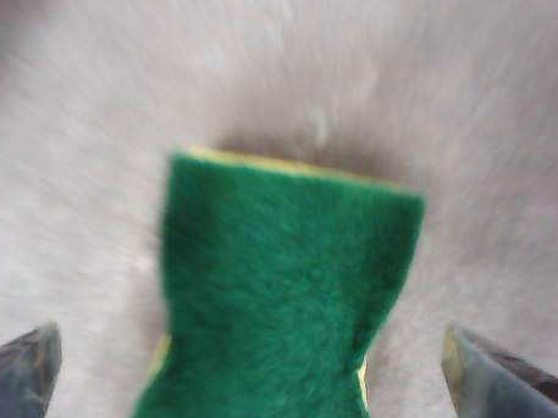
From the gripper's perspective, how far above or below its aim is the sponge, in centimetres? Positive means up.
Answer: 1.6
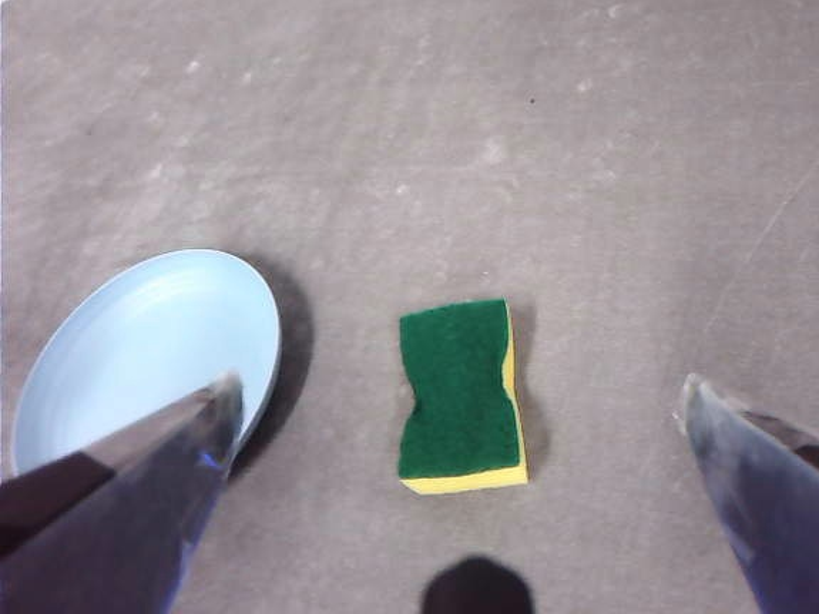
From the gripper's perspective, how far above or below its aim is the sponge, in centimetres? Use signs: + is up.
Answer: -13.4
